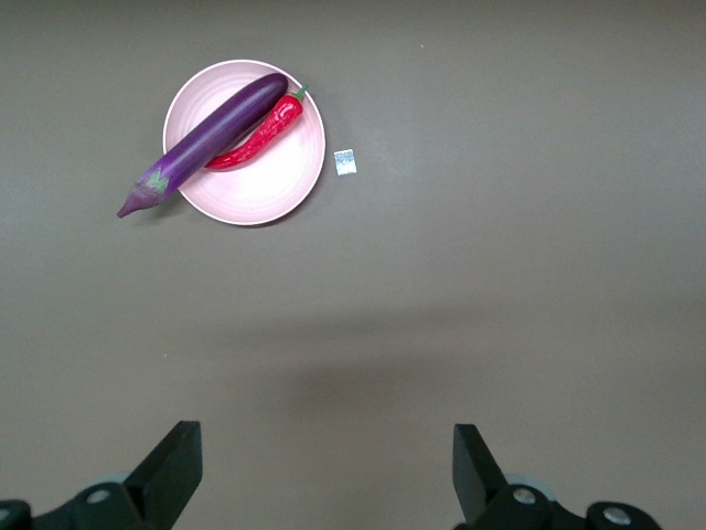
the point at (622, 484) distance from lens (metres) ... 0.583
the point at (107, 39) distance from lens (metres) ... 0.534
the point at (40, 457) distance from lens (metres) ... 0.583
